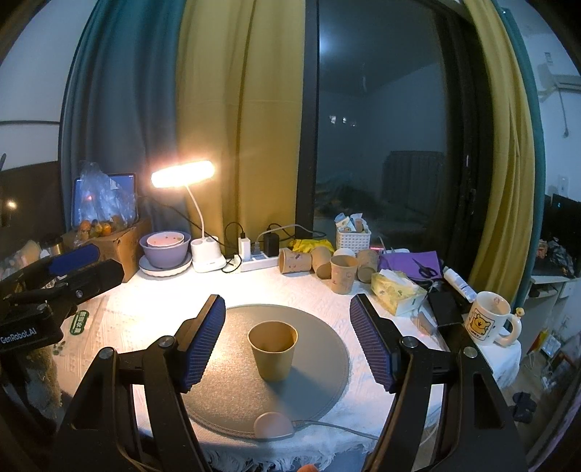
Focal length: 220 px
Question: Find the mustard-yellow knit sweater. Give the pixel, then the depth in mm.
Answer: no mustard-yellow knit sweater in view

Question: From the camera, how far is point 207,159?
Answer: ~570 millimeters

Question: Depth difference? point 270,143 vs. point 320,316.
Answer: ~140 millimeters

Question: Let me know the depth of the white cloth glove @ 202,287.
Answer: can't see any white cloth glove

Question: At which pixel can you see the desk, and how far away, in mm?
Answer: 152,309, 429 millimeters

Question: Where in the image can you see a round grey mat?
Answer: 217,395

